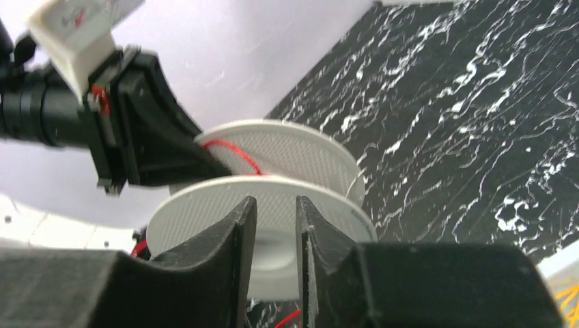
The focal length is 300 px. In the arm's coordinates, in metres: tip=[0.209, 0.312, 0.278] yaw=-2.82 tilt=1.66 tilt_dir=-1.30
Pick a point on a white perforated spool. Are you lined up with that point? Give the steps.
White perforated spool: at (199, 205)
Where the gripper would land, going straight down: below the image
Gap right in the image ≈ -0.074 m
Gap up in the image ≈ 0.037 m
Image right, in the arm's axes = (cos(yaw), sin(yaw)) = (cos(-2.82), sin(-2.82)) = (-0.949, -0.316)
Image up, in the arm's axes = (-sin(yaw), cos(yaw)) = (0.316, -0.949)
Move = gap right × image right + gap up × image up = -0.074 × (-0.949, -0.316) + 0.037 × (0.316, -0.949) = (0.082, -0.012) m
New position = tip + move = (0.209, 0.312) + (0.082, -0.012) = (0.291, 0.300) m
Distance to move = √(0.082² + (-0.012)²) = 0.083 m
Lined up (within 0.02 m)? 0.083 ≥ 0.02, so no
